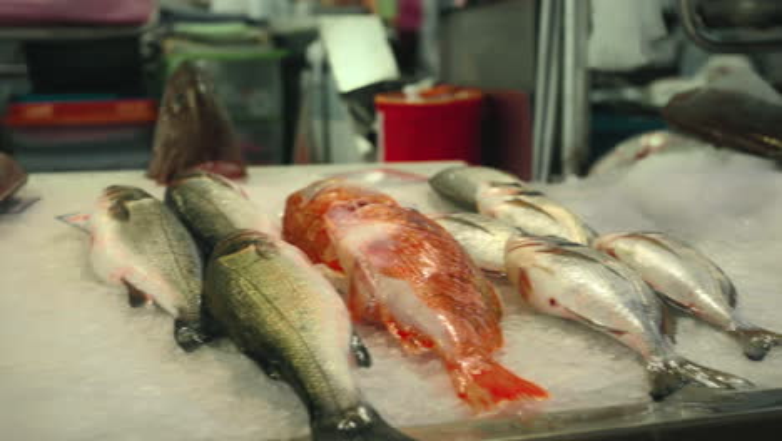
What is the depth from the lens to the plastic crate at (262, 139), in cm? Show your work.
Edges: (235, 126), (282, 126)
Physical size across the line of sight ~ 27.2 cm
Apparent size = 282 - 235 = 47 px
Focal length ~ 680 px
Distance from the camera = focal length * physical size / apparent size = 680 * 27.2 / 47 = 393.5 cm
